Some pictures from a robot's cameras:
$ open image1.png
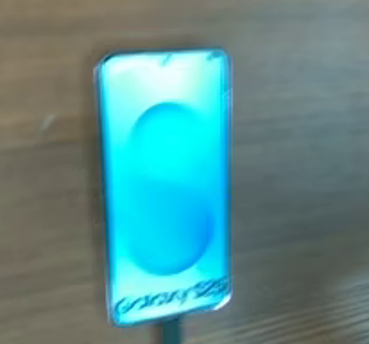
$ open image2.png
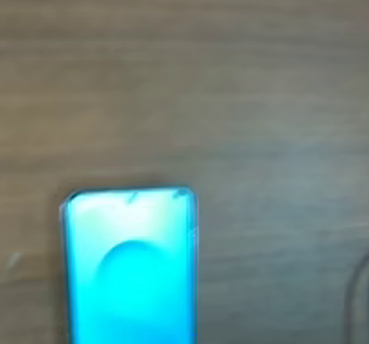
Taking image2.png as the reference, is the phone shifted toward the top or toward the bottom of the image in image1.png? toward the top
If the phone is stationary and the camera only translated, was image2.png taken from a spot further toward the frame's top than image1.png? yes
